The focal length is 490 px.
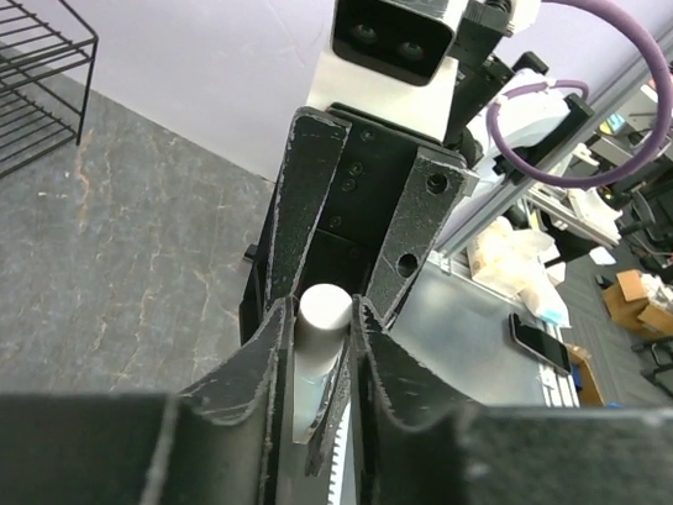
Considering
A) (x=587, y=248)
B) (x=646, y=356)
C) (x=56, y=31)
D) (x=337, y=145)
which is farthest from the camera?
(x=646, y=356)

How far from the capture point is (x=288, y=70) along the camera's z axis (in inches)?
28.81

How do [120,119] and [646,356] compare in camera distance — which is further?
[646,356]

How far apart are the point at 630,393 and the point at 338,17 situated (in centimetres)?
294.7

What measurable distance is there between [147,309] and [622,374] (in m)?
2.77

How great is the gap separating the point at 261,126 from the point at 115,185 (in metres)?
0.26

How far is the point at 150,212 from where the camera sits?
2.137 feet

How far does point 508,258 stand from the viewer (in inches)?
36.25

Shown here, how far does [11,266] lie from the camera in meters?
0.51

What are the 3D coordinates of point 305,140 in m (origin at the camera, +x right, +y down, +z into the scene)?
(-0.012, -0.042, 0.179)

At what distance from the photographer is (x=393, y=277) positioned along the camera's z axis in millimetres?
183

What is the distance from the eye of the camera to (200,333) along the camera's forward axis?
581 millimetres

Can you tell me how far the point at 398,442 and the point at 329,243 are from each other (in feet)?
0.56

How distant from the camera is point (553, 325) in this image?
3.192 ft

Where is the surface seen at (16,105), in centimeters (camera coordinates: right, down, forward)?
(-43.6, -20.0, 64.3)

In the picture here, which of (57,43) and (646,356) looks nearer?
(57,43)

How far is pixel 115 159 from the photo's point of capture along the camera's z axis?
0.67m

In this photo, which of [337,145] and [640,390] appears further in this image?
[640,390]

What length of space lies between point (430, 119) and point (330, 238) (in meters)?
0.07

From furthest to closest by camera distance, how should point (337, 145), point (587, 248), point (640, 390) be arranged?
point (640, 390)
point (587, 248)
point (337, 145)

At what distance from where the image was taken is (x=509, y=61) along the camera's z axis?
2.266 feet

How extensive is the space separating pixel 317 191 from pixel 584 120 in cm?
39.8

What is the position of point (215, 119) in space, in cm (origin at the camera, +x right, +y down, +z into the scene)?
(-20.1, -22.1, 79.4)
